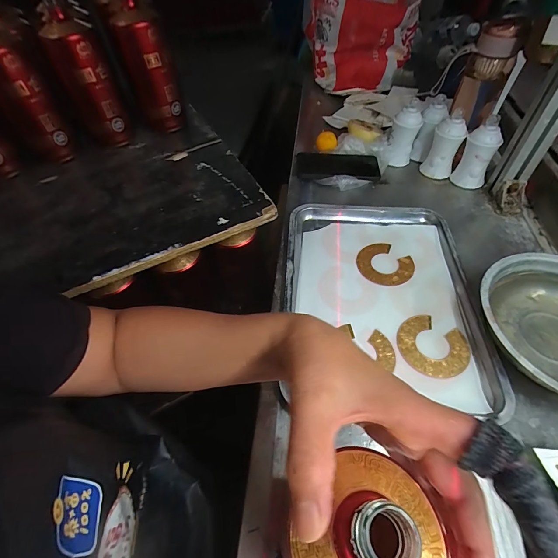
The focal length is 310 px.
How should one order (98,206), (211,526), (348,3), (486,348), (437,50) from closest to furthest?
(211,526) < (486,348) < (98,206) < (348,3) < (437,50)

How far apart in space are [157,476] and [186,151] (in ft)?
1.61

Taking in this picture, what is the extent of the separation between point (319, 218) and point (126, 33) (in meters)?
0.42

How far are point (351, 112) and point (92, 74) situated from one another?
580 millimetres

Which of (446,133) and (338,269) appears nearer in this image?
(338,269)

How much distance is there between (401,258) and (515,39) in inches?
15.79

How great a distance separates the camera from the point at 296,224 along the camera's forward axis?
0.52 metres

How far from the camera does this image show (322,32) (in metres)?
0.78

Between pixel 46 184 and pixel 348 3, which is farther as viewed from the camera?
pixel 348 3

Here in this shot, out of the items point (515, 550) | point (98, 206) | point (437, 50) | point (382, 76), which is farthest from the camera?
point (437, 50)

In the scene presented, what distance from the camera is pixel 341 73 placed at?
0.83m

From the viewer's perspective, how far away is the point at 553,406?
35.1 centimetres

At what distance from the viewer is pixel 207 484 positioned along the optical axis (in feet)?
1.21

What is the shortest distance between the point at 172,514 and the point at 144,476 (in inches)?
2.24

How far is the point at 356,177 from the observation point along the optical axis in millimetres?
595

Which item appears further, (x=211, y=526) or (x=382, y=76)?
(x=382, y=76)

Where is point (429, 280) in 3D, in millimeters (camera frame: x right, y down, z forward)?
(219, 2, 455)

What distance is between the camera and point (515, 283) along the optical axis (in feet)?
1.39

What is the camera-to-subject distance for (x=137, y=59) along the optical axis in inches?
21.38

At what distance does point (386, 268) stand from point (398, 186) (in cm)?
23.6

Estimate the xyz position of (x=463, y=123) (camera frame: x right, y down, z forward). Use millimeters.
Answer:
(328, -276, 557)

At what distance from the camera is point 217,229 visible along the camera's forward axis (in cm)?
42.5

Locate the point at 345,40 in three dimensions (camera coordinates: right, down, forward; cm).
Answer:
(16.7, -59.8, 78.4)
